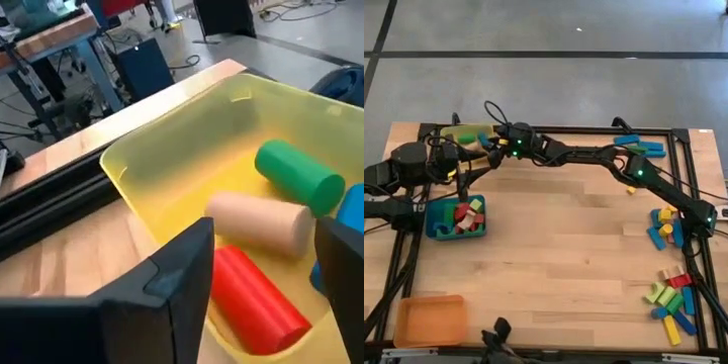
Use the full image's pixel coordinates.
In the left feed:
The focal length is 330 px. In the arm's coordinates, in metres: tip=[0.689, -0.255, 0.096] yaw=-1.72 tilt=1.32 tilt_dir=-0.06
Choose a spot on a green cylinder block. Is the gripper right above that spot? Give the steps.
Green cylinder block: at (302, 174)
Where the gripper would land: (294, 321)
Offset right in the picture ≈ 0.019 m
Offset up in the picture ≈ 0.088 m
Picture right, in the arm's axes = (cos(yaw), sin(yaw)) = (cos(-1.72), sin(-1.72)) = (-0.149, -0.989)
Picture up, in the arm's axes = (-sin(yaw), cos(yaw)) = (0.989, -0.149)
Move = offset right * picture right + offset up * picture up = 0.019 * (-0.149, -0.989) + 0.088 * (0.989, -0.149) = (0.084, -0.032) m
Target = tip + move = (0.689, -0.255) + (0.084, -0.032) = (0.773, -0.287) m
Length of the move = sqrt(0.084^2 + (-0.032)^2) = 0.090 m
Lined up (within 0.02 m)? 0.090 >= 0.02, so no
